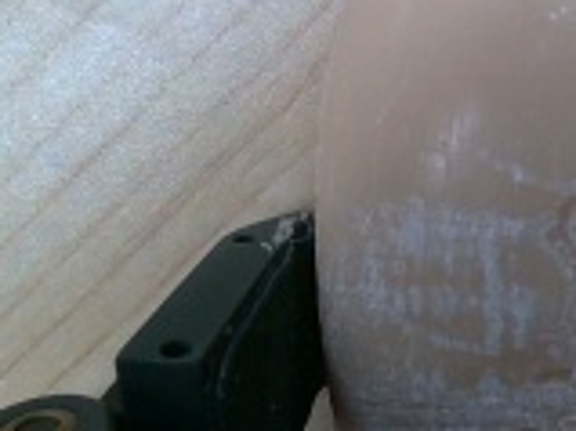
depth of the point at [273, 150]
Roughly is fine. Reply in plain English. Approximately 4 inches.
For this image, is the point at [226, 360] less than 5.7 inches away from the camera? yep
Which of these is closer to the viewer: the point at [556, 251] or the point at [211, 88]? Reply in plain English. That would be the point at [556, 251].
